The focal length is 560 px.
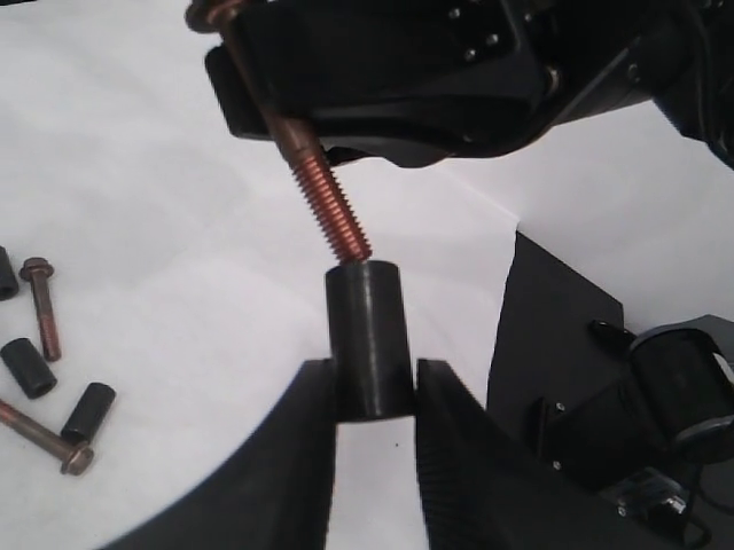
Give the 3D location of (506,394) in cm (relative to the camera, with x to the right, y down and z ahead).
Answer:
(13.6, 14.2, 55.9)

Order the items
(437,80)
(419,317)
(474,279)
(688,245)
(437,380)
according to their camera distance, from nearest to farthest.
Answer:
(437,380), (437,80), (419,317), (474,279), (688,245)

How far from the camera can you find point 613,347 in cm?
72.1

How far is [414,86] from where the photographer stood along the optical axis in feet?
0.430

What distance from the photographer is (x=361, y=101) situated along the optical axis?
12.6 cm

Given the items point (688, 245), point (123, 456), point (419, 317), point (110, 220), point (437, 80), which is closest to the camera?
point (437, 80)

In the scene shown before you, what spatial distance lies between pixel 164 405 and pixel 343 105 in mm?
317

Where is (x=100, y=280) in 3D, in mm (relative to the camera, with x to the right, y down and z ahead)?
(-196, 22, 418)

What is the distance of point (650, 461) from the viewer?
1.533 ft

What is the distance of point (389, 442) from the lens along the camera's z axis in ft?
1.471

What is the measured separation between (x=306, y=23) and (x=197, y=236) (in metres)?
0.397

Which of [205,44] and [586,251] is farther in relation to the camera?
[586,251]

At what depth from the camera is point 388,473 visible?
1.408 feet

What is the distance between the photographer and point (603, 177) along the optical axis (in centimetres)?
73.2

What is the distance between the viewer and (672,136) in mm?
676

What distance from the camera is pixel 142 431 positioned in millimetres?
362

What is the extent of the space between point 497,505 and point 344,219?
0.231 ft

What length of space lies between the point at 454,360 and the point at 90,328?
12.63 inches

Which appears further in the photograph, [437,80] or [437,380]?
[437,80]

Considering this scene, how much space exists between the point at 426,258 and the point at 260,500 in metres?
0.574

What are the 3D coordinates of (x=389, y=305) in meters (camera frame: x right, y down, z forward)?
(0.005, 0.012, 0.119)

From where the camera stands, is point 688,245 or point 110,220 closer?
point 110,220

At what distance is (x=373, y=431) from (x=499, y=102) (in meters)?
0.355
